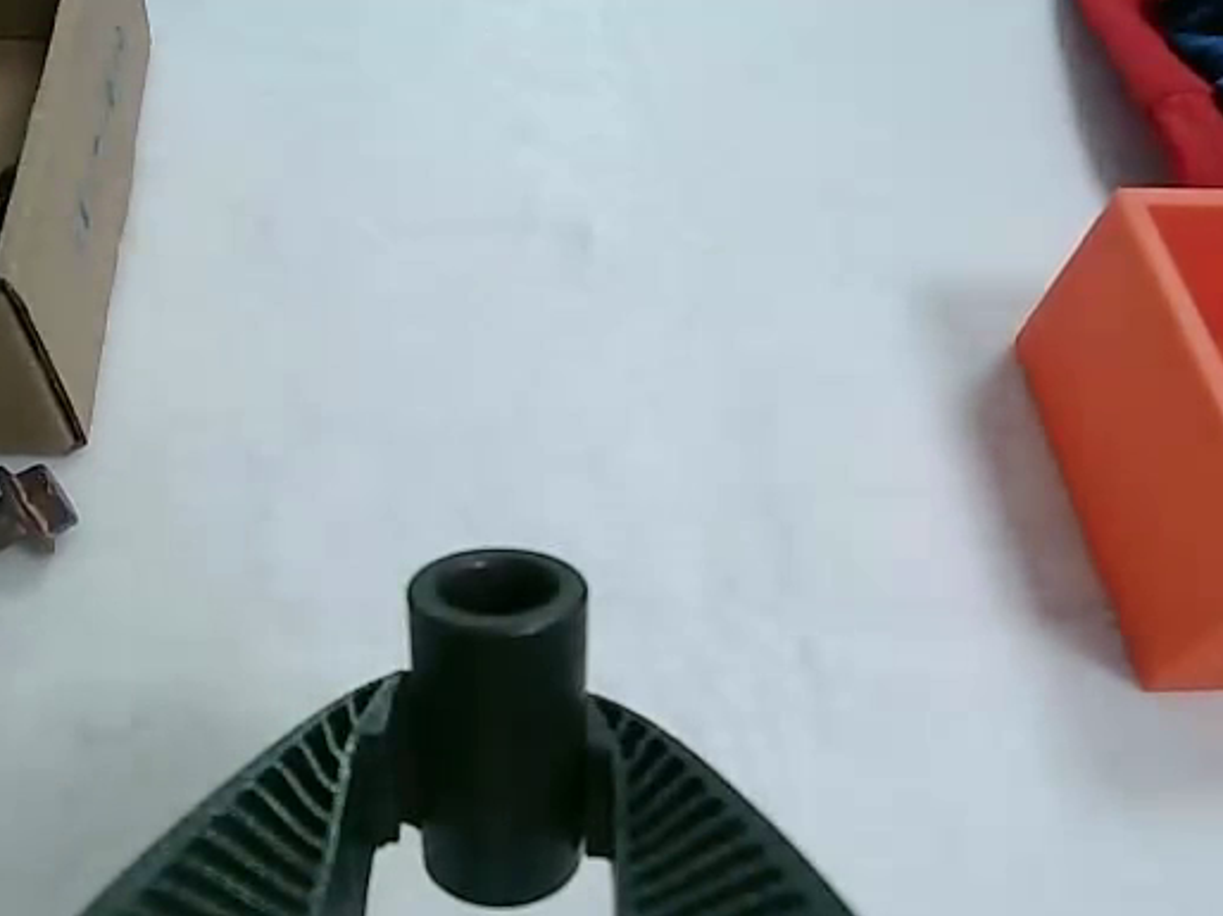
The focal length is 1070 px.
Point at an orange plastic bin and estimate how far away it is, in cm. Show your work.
Pixel: (1152, 441)
Edges: (1144, 189), (1144, 688)
Span in pixels = 688 - 189 = 499 px
Actual span ≈ 11.3 cm
Depth = focal length × actual span / span in pixels = 1070 × 11.3 / 499 = 24.2 cm
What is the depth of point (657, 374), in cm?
27.3
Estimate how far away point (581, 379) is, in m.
0.270
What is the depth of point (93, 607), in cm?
22.9
